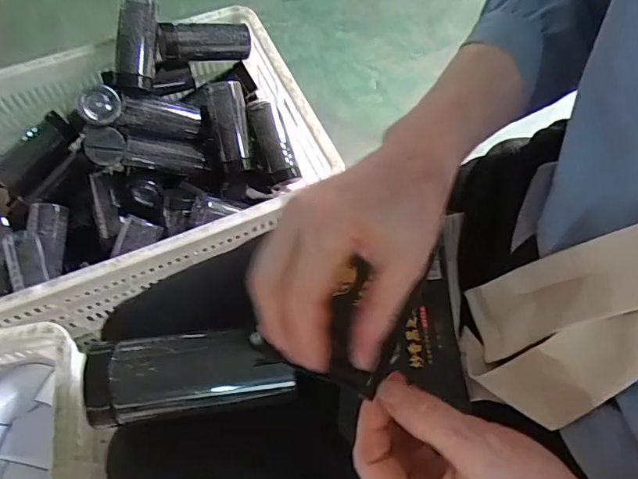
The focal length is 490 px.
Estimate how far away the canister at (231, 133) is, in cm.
86.6
